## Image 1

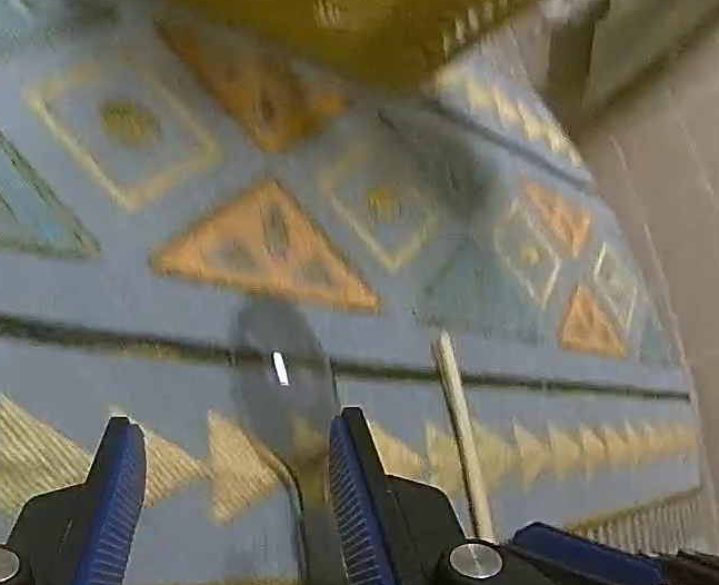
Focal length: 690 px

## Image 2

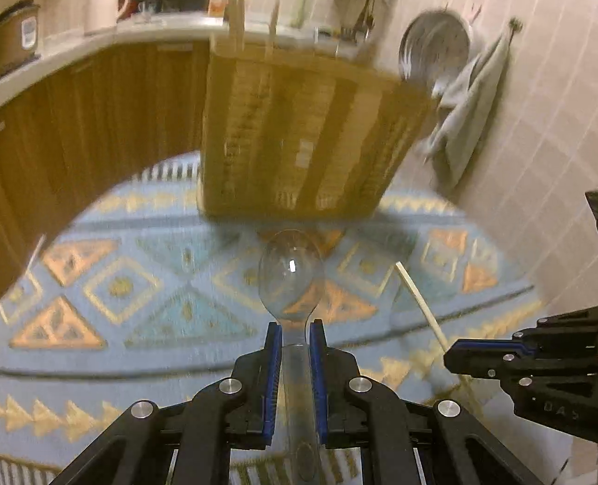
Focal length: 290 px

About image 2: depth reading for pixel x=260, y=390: 77 mm
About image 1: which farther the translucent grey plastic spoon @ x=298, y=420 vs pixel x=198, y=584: the translucent grey plastic spoon @ x=298, y=420
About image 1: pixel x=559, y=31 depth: 641 mm
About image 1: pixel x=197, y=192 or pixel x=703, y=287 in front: pixel x=197, y=192
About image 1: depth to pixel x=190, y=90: 209 mm
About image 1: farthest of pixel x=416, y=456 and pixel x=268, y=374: pixel x=416, y=456
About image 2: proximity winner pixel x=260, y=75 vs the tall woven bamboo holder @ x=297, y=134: pixel x=260, y=75
